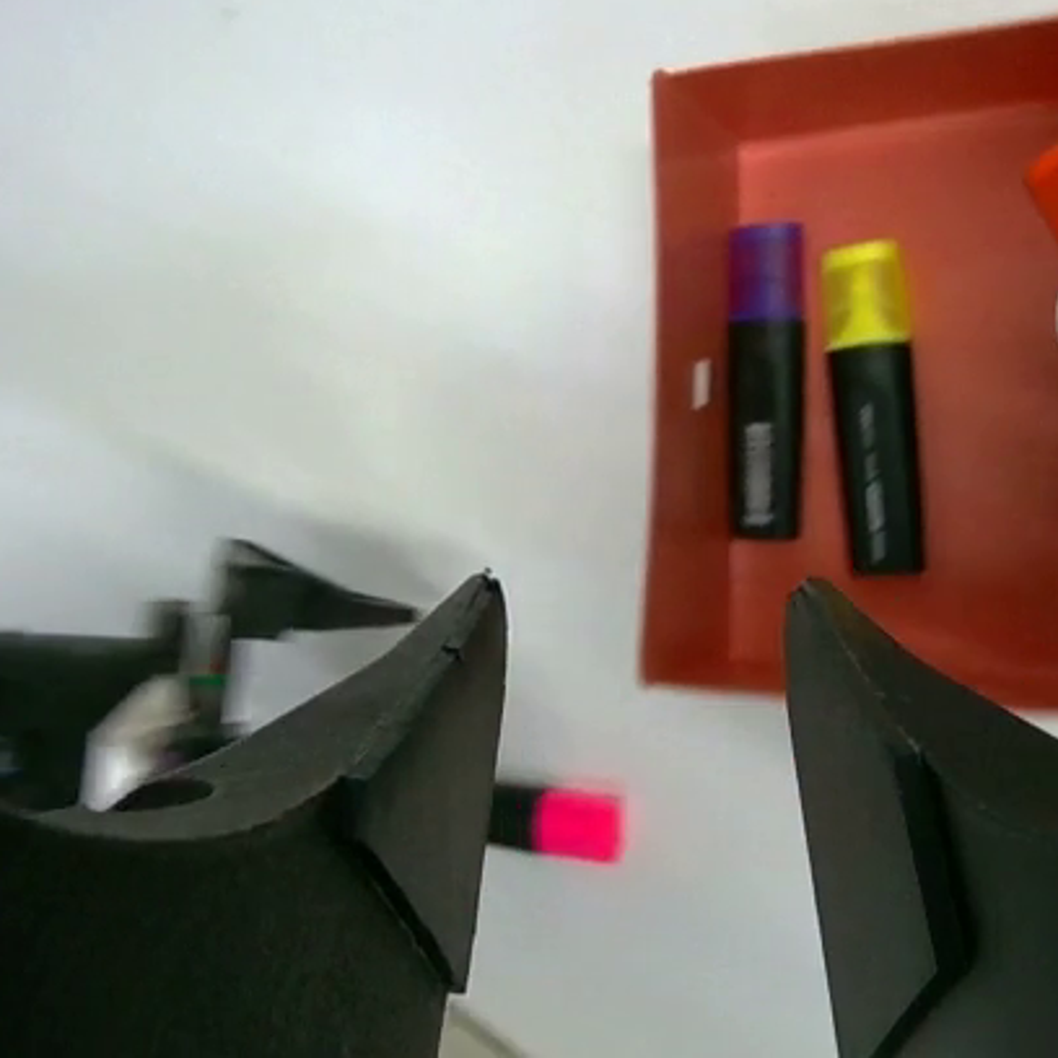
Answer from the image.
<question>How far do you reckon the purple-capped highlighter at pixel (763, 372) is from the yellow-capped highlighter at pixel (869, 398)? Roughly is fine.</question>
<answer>About 4 centimetres.</answer>
